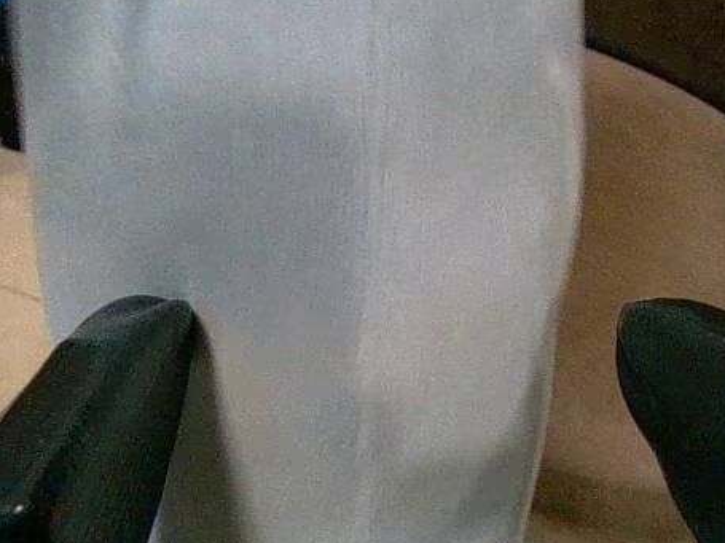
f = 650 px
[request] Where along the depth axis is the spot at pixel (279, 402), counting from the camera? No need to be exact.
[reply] Approx. 4 in.
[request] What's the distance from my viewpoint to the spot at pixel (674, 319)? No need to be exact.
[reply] Approx. 4 in.
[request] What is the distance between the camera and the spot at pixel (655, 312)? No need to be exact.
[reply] Approx. 4 in.
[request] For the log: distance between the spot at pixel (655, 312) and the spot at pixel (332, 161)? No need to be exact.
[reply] Approx. 2 in.
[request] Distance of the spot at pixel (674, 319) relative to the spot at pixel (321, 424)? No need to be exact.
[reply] Approx. 2 in.
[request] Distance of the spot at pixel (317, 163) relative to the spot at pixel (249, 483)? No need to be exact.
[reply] Approx. 2 in.
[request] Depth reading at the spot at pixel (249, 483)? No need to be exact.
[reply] Approx. 4 in.
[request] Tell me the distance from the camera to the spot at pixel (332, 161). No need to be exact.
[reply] Approx. 4 in.
